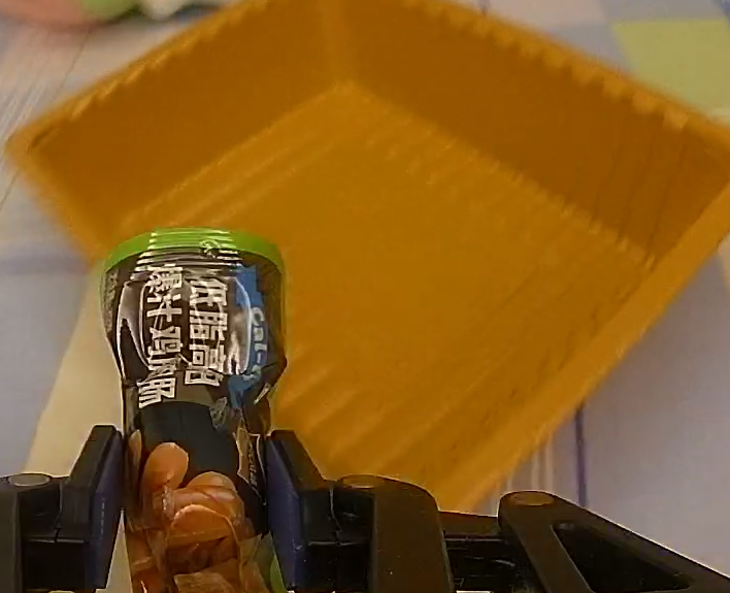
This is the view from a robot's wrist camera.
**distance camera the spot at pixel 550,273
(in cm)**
32.4 centimeters

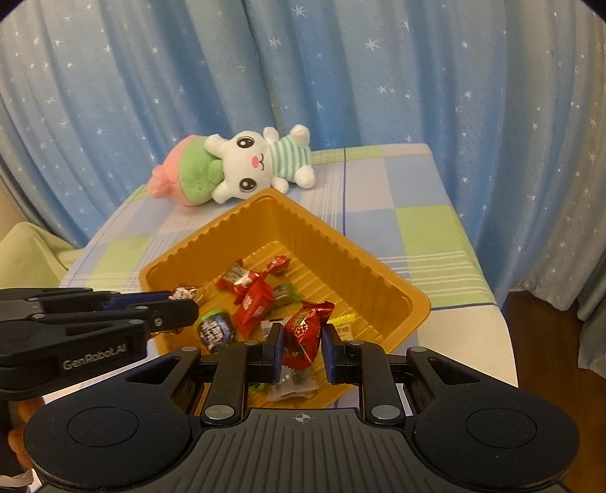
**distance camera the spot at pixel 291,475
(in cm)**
4.0 centimeters

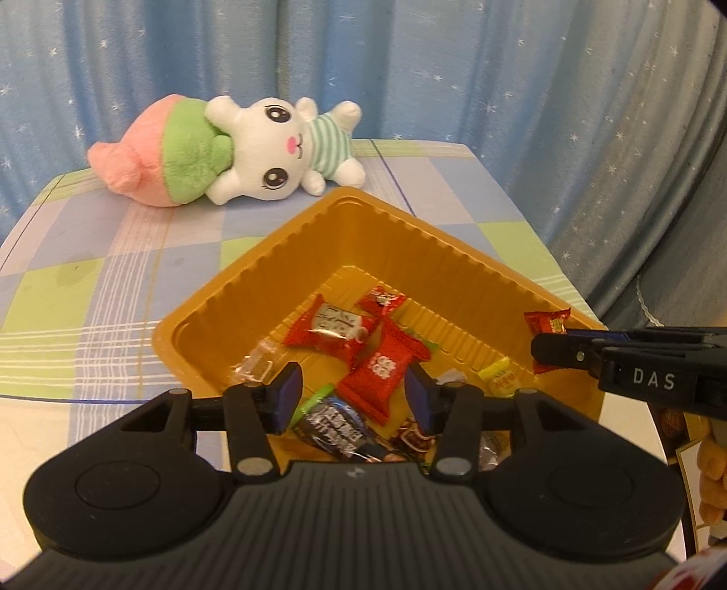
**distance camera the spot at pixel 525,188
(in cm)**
74.8 centimeters

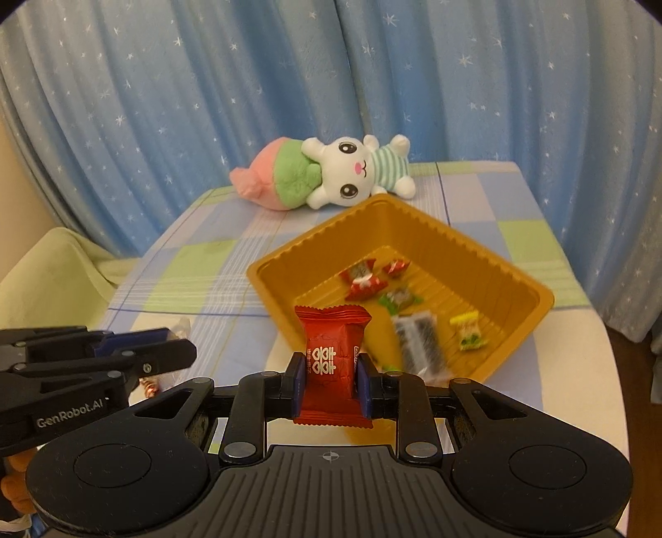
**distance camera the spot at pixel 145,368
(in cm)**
13.5 centimeters

